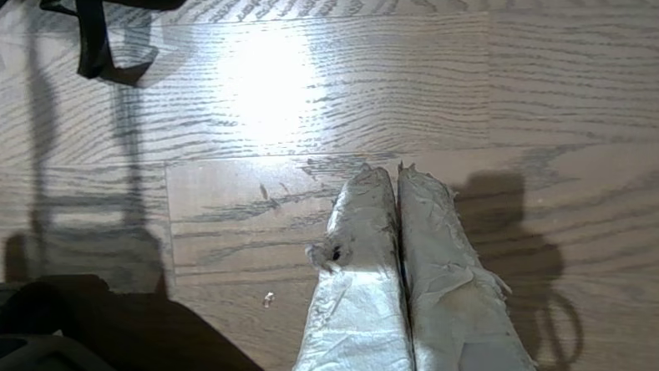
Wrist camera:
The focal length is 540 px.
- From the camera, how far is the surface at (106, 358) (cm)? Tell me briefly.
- Maybe 57.0 centimetres.
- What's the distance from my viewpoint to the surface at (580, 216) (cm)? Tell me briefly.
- Estimated at 52.4 centimetres.
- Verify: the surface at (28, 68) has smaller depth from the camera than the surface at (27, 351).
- no
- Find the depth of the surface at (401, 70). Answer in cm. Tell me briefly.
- Roughly 52.5 centimetres from the viewpoint.
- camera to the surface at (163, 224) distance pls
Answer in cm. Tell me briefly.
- Close to 55.3 centimetres.
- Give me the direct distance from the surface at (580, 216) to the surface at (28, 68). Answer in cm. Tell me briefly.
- 56.5 centimetres
